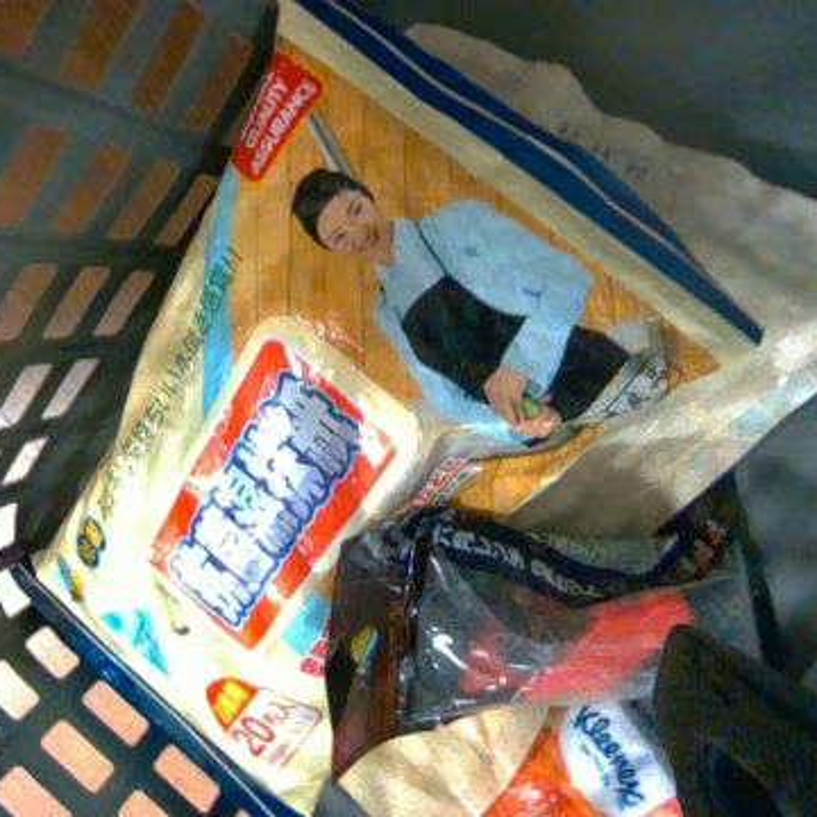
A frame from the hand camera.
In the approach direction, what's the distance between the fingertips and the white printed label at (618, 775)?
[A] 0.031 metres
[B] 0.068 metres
[B] 0.068 metres
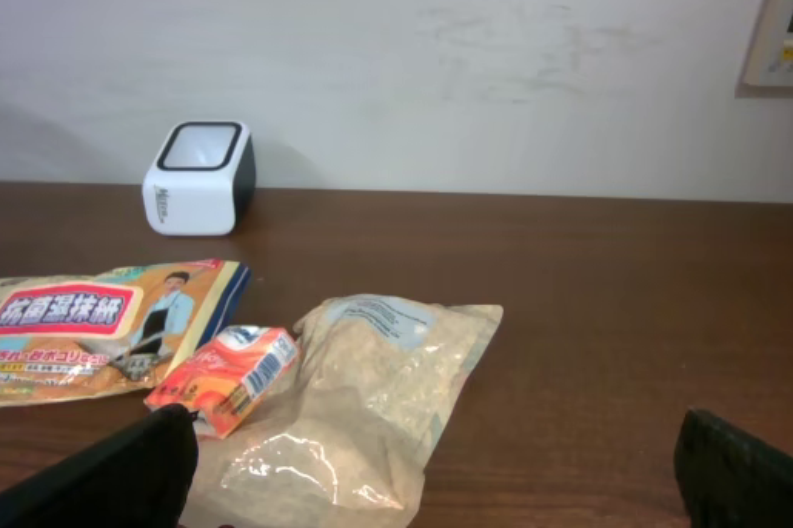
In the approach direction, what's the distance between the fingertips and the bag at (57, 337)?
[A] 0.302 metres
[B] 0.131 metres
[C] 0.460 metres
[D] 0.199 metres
[D] 0.199 metres
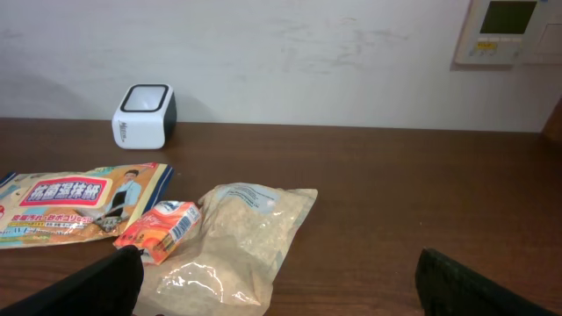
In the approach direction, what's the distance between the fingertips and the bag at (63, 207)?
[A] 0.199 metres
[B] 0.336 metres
[A] 0.199 metres
